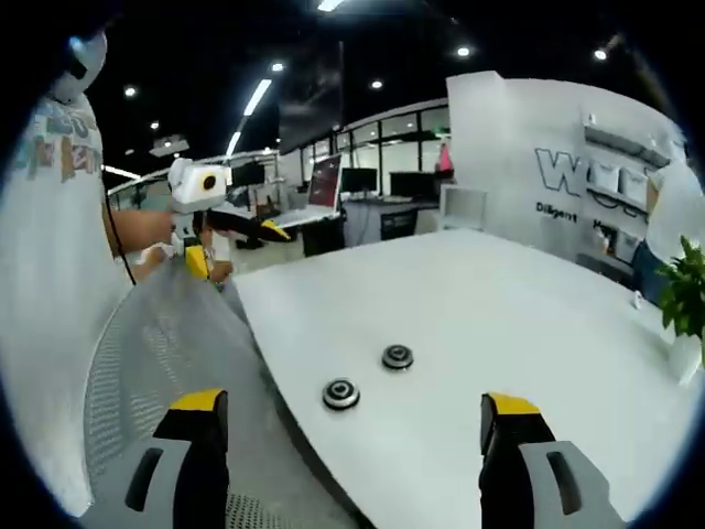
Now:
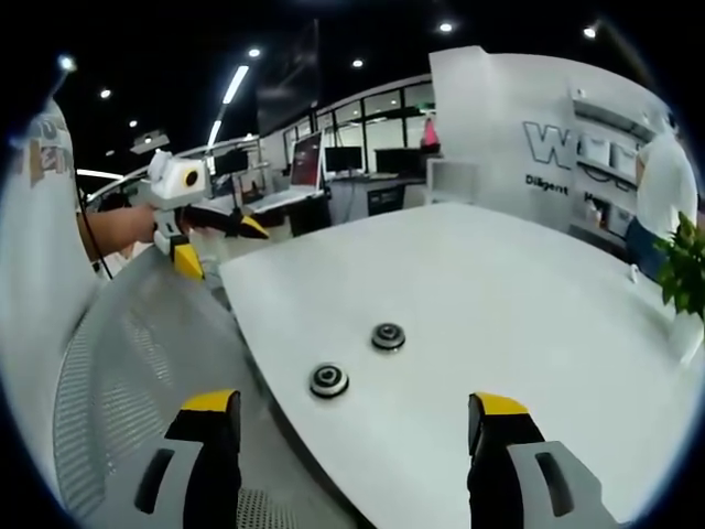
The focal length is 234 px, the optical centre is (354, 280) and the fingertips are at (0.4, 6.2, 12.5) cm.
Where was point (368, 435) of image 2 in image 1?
[377, 447]
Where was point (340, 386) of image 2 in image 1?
[351, 399]
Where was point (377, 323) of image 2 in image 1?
[387, 344]
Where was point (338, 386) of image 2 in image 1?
[350, 399]
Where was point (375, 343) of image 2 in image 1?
[385, 362]
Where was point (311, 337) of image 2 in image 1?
[324, 353]
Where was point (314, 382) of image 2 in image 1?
[327, 395]
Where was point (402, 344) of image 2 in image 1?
[411, 364]
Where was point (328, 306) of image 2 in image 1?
[341, 325]
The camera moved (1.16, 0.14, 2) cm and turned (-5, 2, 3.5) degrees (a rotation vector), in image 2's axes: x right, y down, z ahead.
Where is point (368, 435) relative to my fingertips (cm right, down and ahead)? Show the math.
Match in image 1: (377, 447)
Lens distortion: too large to triangulate
Depth ≈ 19.0 cm
Right of the camera ≈ 1.3 cm
Down from the camera ≈ 15.0 cm
From the fingertips = (right, down, depth) - fingertips = (1.3, 15.0, 19.0) - (0.4, 6.2, 12.5) = (0.9, 8.8, 6.5) cm
Is that point where the fingertips would close? no
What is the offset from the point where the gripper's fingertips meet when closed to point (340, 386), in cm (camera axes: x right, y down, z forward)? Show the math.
Match in image 1: (351, 399)
Lens distortion: too large to triangulate
Depth ≈ 22.8 cm
Right of the camera ≈ -1.5 cm
Down from the camera ≈ 11.1 cm
From the fingertips = (right, down, depth) - fingertips = (-1.5, 11.1, 22.8) - (0.4, 6.2, 12.5) = (-1.9, 4.9, 10.3) cm
Is that point where the fingertips would close? no
